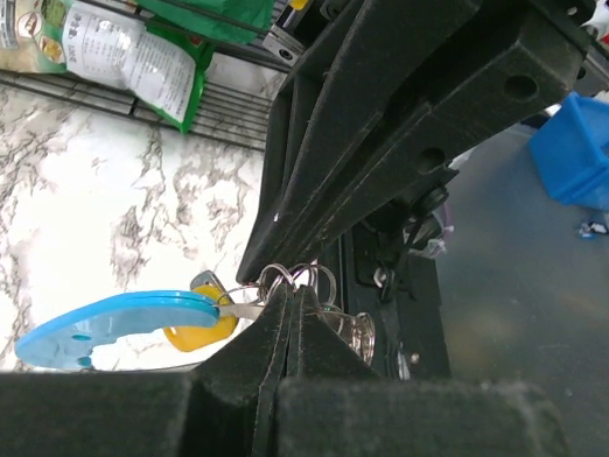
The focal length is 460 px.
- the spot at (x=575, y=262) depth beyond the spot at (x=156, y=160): 161 mm.
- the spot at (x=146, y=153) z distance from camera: 530 mm.
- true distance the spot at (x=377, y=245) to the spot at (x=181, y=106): 279 mm.
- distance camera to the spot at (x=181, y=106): 506 mm.
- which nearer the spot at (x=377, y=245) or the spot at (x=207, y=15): The spot at (x=207, y=15).
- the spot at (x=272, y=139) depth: 184 mm.
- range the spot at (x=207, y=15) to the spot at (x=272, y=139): 308 mm.
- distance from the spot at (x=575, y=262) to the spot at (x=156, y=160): 624 mm.
